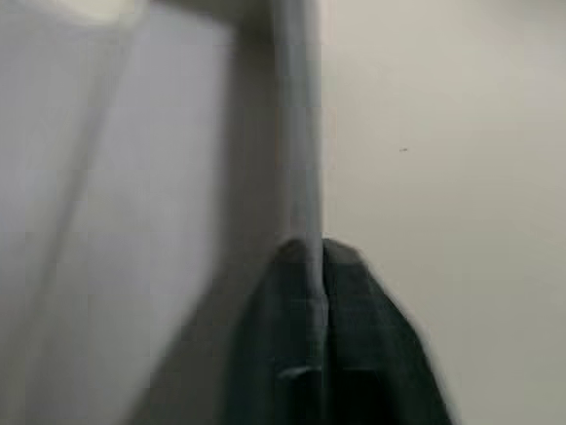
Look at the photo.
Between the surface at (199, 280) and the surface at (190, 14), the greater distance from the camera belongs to the surface at (190, 14).
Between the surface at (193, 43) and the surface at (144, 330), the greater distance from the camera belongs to the surface at (193, 43).
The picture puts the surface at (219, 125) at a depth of 4.7 inches.
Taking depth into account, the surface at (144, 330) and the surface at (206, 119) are 2.6 inches apart.
